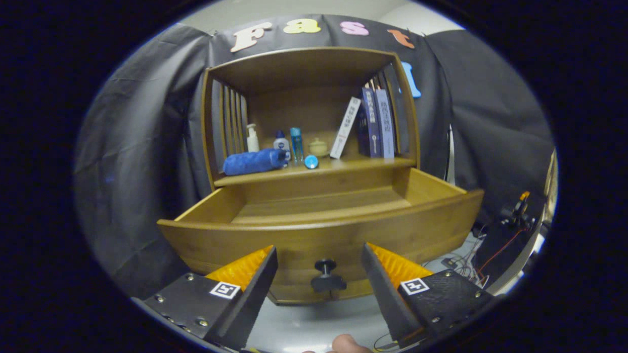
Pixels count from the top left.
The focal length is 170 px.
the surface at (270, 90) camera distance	61.7 cm.
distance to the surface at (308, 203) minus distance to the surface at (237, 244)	32.2 cm.
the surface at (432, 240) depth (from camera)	16.2 cm.
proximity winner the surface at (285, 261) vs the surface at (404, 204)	The surface at (285, 261).
